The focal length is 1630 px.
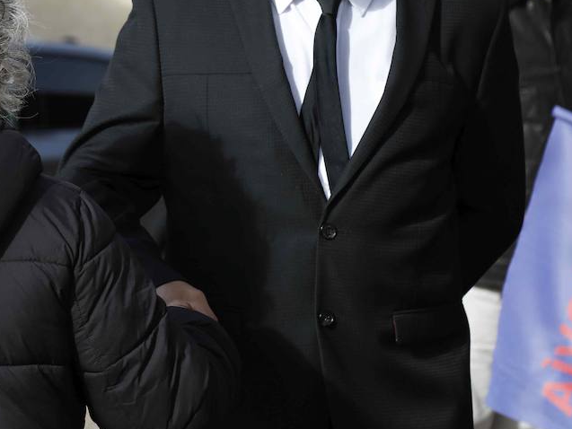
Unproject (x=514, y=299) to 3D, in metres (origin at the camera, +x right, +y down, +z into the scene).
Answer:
(0.60, 0.22, 4.34)

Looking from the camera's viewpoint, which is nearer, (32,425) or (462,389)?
(32,425)

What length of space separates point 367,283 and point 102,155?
0.54 meters

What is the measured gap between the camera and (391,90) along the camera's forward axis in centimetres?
297

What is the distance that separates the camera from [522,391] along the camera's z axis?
429cm

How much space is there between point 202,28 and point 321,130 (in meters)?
0.30

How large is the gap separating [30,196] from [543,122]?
2714mm

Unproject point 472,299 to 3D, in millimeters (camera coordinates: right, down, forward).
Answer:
(549, 249, 4814)

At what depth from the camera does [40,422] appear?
7.82 feet

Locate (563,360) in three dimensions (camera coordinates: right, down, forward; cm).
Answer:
(72, 38, 424)

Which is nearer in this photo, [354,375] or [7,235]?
[7,235]

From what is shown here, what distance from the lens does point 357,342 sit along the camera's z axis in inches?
119

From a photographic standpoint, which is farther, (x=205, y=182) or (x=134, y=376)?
(x=205, y=182)

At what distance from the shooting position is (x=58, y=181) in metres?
2.45

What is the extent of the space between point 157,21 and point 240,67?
0.63ft

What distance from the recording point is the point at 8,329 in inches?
91.7

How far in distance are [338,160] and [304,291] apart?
250 millimetres

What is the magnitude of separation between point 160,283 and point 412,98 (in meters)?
0.59

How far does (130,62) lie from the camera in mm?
3047

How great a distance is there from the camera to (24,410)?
7.75ft

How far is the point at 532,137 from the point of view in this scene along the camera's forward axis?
4844 millimetres
